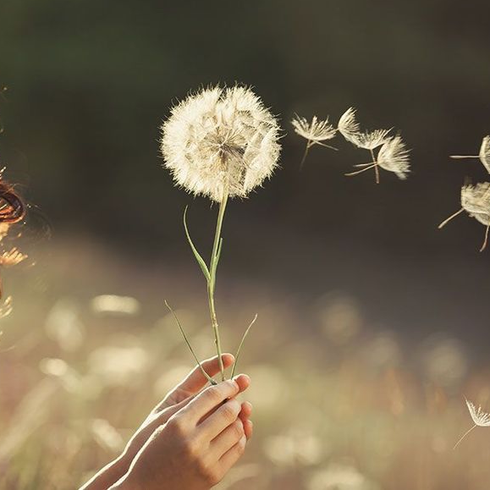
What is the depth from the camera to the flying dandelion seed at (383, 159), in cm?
222.5
